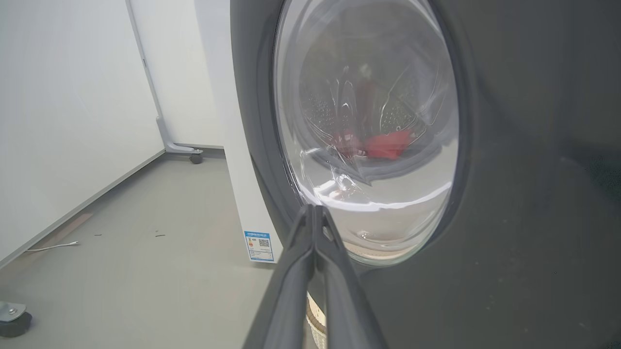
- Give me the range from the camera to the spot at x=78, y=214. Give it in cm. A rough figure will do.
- 59 cm
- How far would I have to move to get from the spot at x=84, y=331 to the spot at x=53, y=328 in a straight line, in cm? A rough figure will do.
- 5 cm
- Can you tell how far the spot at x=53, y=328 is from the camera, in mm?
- 386 mm
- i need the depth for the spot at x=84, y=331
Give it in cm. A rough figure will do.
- 40 cm
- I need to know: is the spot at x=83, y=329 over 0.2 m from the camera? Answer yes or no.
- yes
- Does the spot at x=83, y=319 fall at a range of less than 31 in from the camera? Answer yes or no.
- yes
